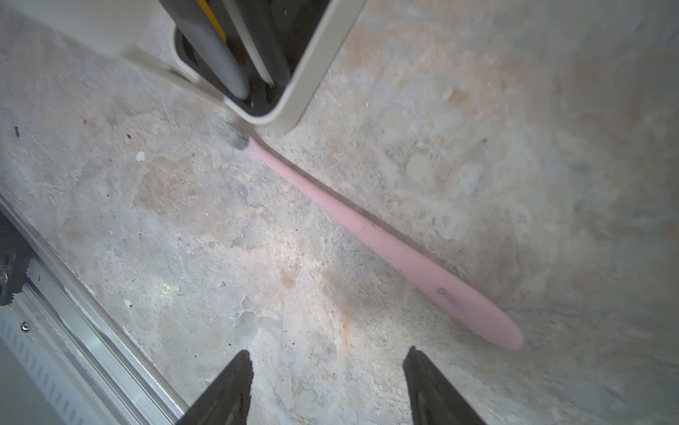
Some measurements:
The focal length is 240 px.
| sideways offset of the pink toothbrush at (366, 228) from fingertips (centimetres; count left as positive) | -2 |
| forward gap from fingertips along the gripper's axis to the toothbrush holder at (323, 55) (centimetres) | 8 |
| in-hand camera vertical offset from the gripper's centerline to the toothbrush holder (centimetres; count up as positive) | +11 |
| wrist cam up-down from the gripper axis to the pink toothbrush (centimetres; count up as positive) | +3 |
